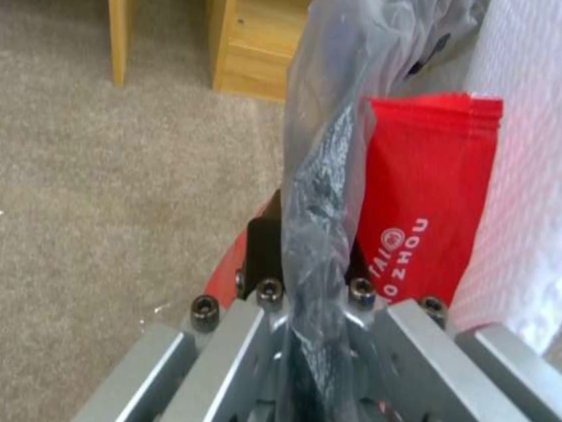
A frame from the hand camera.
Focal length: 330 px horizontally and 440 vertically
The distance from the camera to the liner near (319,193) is 10 centimetres.
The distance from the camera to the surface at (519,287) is 10 centimetres.
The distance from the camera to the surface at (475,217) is 12 centimetres.
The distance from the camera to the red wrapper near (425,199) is 13 centimetres.
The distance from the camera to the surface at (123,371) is 7 centimetres.
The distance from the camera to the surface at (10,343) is 37 centimetres.
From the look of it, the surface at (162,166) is 56 centimetres from the camera.
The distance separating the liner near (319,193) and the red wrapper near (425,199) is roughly 5 centimetres.
